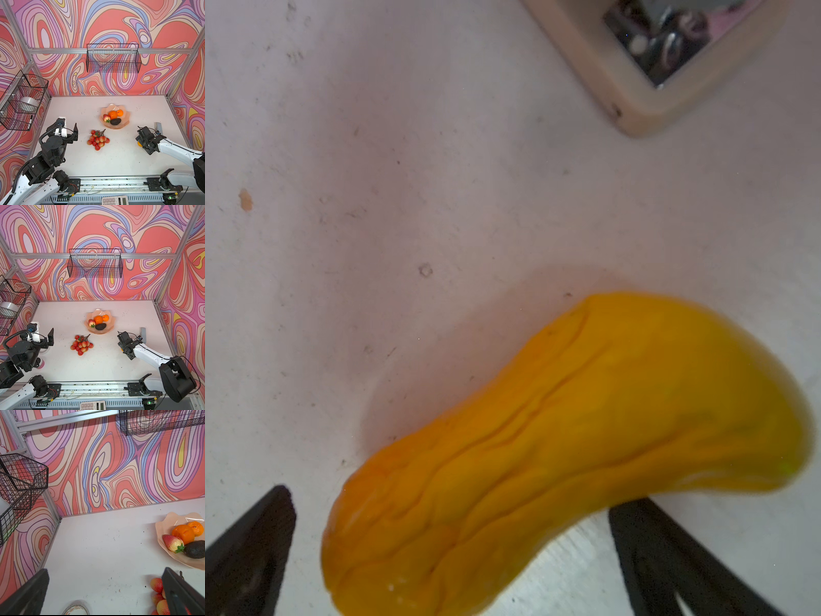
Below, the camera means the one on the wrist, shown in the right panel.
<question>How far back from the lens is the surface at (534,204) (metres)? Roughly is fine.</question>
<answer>0.11 metres.</answer>
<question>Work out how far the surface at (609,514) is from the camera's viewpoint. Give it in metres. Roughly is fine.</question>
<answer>0.10 metres.</answer>
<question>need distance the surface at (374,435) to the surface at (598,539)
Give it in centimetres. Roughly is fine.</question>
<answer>8 centimetres.</answer>
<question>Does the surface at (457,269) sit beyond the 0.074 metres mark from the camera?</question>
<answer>Yes.</answer>
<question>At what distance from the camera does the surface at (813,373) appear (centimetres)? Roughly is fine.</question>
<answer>10 centimetres.</answer>
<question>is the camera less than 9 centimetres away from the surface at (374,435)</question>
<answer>No.</answer>
